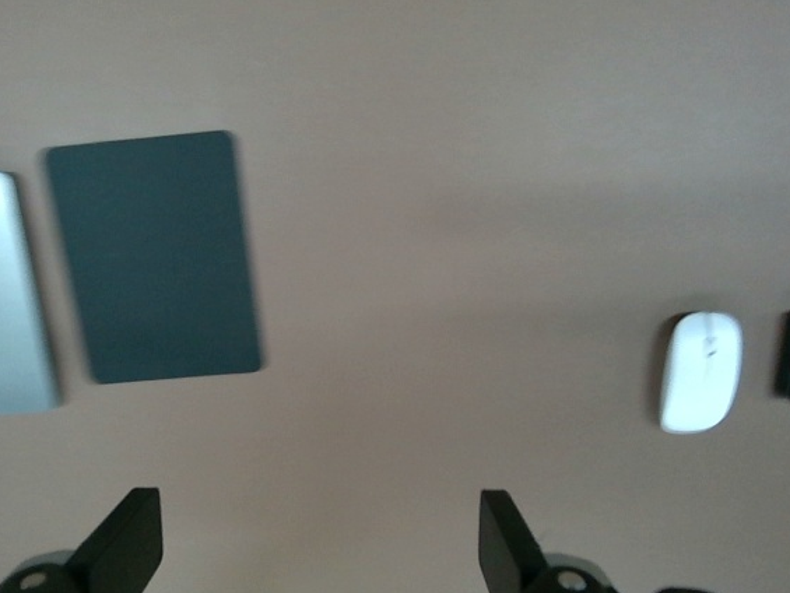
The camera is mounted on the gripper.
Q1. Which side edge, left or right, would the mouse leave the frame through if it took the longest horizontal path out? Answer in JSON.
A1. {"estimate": "left"}

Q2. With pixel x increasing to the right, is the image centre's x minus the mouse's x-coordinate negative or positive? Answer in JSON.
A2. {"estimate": "negative"}

